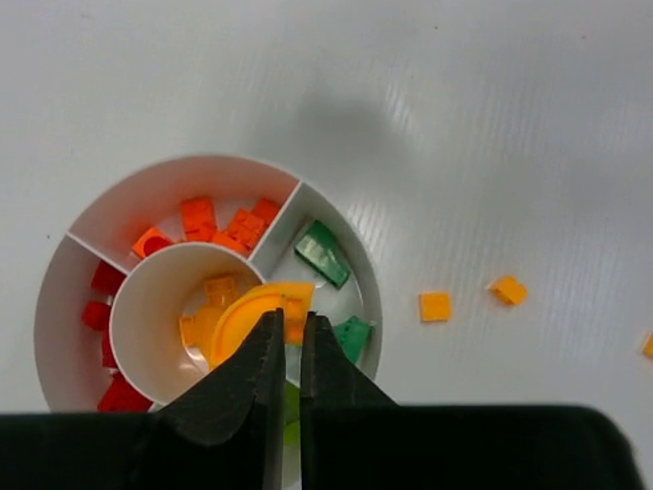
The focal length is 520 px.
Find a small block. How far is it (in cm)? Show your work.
Pixel: (506, 288)
Endpoints: (497, 279), (520, 303)
Size in the image = √((520 − 497)² + (303 − 279)²) = 33 px
Physical size ≈ 1.8 cm
Depth = focal length × physical size ÷ size in the image = 520 × 1.8 ÷ 33 = 28.4 cm
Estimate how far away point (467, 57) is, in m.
0.329
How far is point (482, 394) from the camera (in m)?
0.301
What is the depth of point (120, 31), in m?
0.333
